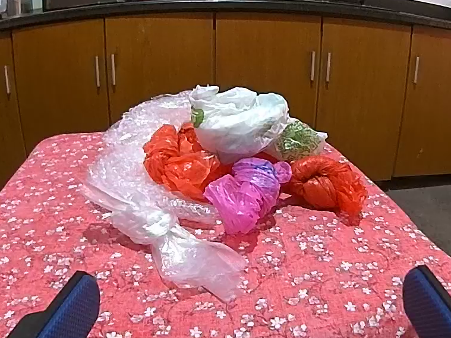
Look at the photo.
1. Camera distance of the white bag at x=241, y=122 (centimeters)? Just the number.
40.2
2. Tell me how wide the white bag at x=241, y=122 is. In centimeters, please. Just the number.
10.5
